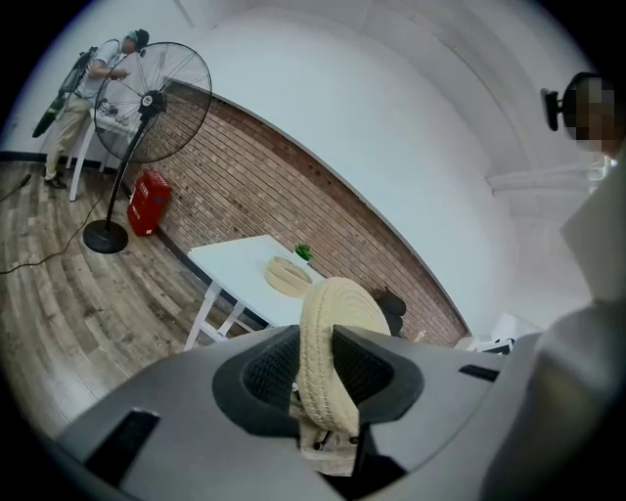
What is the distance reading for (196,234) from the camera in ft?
3.647

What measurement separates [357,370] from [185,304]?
51.84 inches

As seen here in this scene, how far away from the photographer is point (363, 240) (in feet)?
3.908

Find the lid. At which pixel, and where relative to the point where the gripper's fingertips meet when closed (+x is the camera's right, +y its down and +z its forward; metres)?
(332,353), offset (0.006, 0.027, -0.009)

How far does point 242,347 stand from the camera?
6.9 cm

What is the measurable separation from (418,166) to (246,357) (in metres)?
1.448

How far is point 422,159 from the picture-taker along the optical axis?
938mm

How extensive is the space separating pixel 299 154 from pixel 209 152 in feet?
2.633

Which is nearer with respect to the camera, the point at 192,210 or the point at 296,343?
the point at 296,343

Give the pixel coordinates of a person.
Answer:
(88, 88)

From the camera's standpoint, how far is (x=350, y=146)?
92.1cm

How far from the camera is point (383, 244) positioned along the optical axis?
1205 mm

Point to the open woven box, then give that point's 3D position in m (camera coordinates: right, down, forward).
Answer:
(288,274), at (-0.099, 0.087, 0.541)

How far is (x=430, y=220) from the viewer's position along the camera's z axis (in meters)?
1.048

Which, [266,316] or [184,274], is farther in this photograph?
[184,274]

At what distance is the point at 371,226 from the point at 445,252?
788 millimetres

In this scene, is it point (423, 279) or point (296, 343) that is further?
point (423, 279)

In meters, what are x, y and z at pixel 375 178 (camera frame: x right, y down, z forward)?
(0.443, -0.534, 0.975)

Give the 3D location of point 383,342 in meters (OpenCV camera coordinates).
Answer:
(0.042, 0.056, 0.076)

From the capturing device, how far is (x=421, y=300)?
53.16 inches
